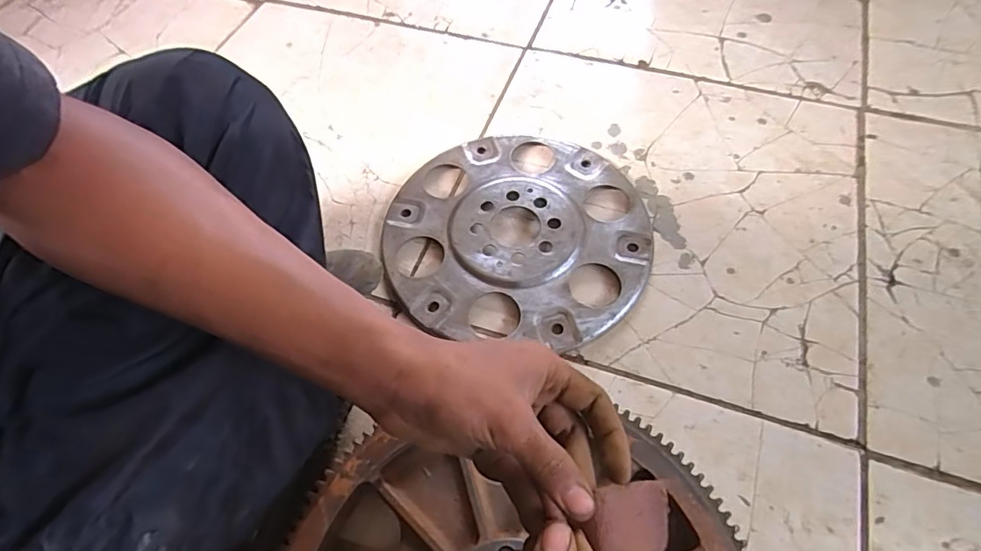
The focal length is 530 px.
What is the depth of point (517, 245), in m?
0.530
